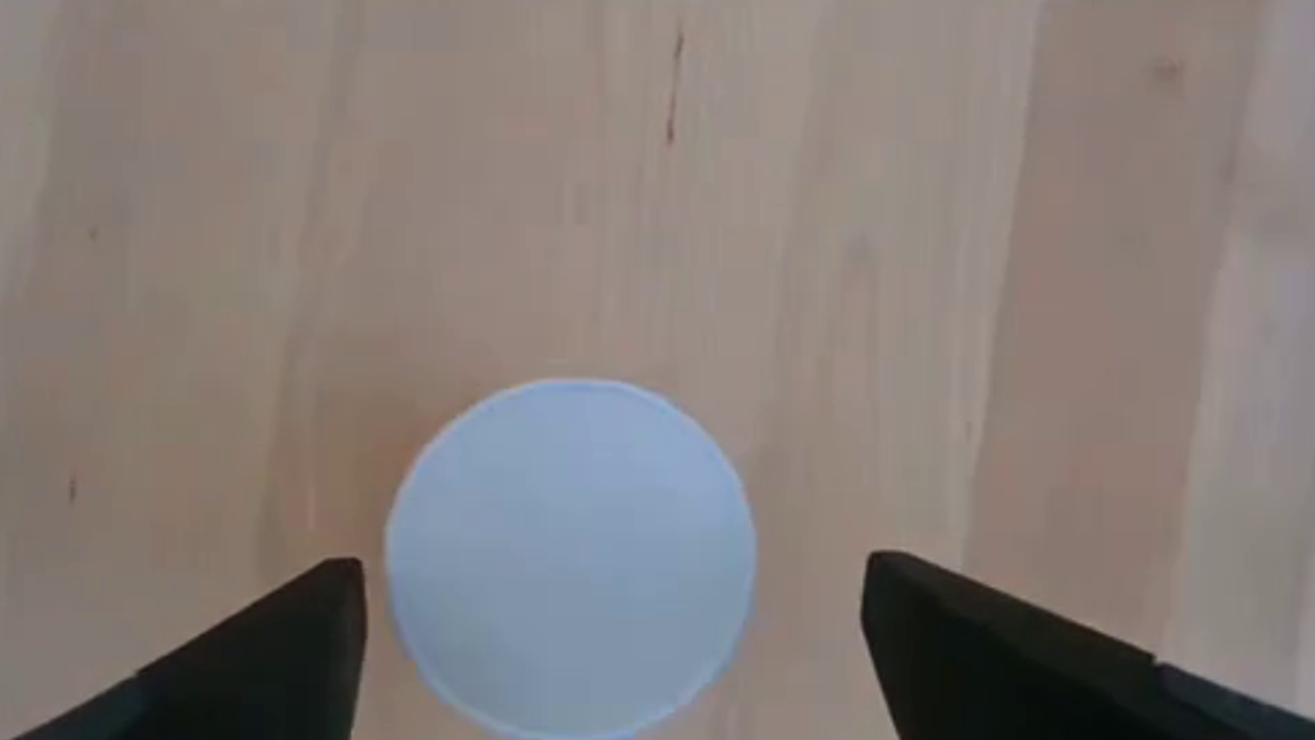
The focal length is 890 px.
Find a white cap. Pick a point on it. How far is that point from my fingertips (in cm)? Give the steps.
Where the fingertips would meet: at (633, 599), depth ≈ 10.9 cm
White cap: at (570, 556), depth ≈ 10.7 cm
Ahead = object depth - fingertip depth = 10.7 - 10.9 = -0.2 cm
Right of the fingertips ≈ -0.8 cm
Down from the fingertips ≈ -0.6 cm
Straight-line distance = √(ahead² + right² + down²) = √((-0.2)² + (-0.8)² + (-0.6)²) = 1.0 cm
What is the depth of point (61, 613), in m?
0.165
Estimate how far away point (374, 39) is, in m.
0.168
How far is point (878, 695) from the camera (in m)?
0.180
